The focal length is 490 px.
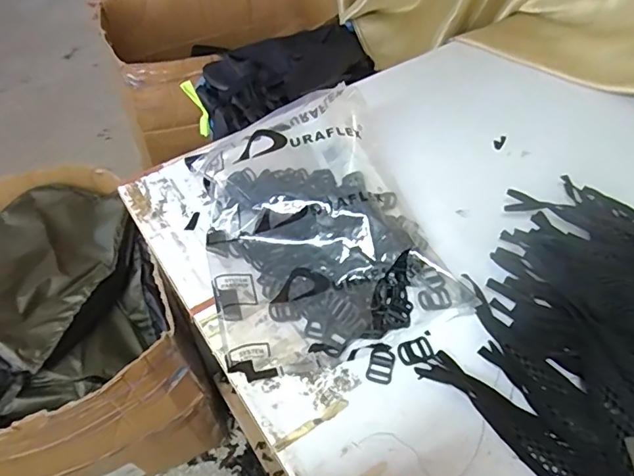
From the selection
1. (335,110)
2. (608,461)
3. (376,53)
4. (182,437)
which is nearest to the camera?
(608,461)

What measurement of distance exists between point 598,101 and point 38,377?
3.383ft

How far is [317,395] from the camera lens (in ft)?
1.67

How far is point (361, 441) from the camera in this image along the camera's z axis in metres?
0.48

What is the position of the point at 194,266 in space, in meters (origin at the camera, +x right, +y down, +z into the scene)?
(-0.157, 0.037, 0.625)

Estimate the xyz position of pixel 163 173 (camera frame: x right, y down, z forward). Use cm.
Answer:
(-22.8, -9.6, 72.8)

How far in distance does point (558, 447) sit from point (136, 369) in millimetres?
615

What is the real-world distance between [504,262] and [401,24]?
83.6cm

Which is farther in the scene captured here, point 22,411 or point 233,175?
point 22,411

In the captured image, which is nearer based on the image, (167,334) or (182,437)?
(167,334)

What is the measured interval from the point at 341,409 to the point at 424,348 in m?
0.11

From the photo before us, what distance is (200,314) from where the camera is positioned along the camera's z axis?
57.4cm

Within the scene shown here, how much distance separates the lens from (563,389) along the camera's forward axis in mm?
485

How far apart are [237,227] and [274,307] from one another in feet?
0.35

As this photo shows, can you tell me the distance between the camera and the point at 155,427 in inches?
36.45

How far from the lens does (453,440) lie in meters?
0.47

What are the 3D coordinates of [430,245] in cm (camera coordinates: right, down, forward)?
(14.1, 0.9, 60.8)

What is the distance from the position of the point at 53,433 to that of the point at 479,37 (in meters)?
1.05

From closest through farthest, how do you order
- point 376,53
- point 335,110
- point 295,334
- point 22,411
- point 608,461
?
point 608,461 → point 295,334 → point 335,110 → point 22,411 → point 376,53

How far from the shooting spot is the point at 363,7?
1.22 m

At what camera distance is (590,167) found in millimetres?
707

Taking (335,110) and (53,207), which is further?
(53,207)

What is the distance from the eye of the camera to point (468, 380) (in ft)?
1.64
